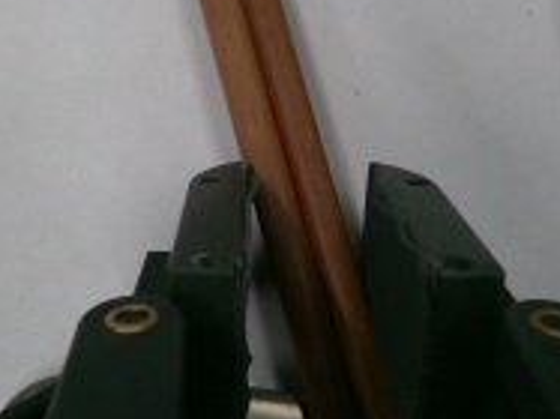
The depth of the surface at 504,16 exceeds that of the surface at 336,297 by 3.1cm.
Along the camera's viewing axis, the surface at 420,208 is 8.3cm out.
From the viewpoint of this photo, the surface at 70,225 is 11.1cm away.
